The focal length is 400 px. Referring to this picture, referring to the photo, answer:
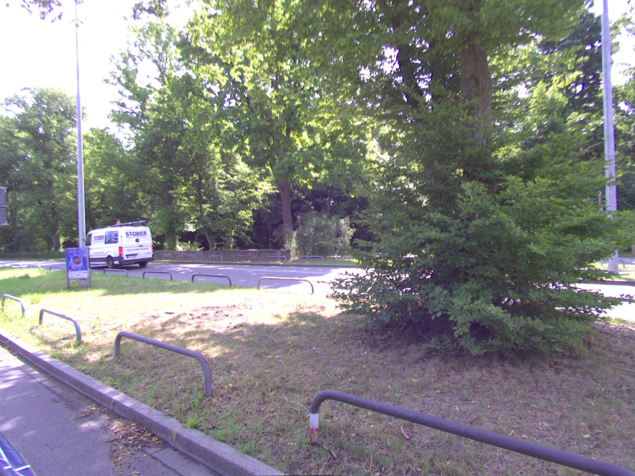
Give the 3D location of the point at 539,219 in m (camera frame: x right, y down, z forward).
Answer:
(2.12, -0.17, 3.87)

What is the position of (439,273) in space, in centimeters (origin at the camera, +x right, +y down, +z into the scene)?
(144, 41, 473)

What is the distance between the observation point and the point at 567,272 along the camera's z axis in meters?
3.69

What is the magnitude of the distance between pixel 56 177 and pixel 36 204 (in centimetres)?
505

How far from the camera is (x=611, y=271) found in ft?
14.1

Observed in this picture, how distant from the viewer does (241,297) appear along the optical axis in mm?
8663

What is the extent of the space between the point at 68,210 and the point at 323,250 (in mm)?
34089

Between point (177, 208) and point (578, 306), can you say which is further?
point (177, 208)

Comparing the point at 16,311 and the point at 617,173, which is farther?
the point at 16,311

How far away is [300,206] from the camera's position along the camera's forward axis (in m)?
45.1

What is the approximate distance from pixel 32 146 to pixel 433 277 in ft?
187

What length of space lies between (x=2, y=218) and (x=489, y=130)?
2784 cm

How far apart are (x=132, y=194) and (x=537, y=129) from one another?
1610 inches

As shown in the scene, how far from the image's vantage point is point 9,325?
6.75 meters

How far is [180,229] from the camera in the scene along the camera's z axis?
32944 millimetres

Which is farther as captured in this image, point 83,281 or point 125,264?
point 125,264

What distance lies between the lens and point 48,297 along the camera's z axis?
31.3 feet

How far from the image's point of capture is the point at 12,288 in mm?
12024

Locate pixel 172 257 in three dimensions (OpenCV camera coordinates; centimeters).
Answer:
(-1201, 157, 3234)

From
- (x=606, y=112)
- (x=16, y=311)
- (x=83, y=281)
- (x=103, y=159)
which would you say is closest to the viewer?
(x=606, y=112)

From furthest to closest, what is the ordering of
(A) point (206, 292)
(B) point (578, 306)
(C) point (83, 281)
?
(C) point (83, 281) > (A) point (206, 292) > (B) point (578, 306)

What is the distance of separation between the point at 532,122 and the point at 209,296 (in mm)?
7245

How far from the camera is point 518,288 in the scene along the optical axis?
4.21 m
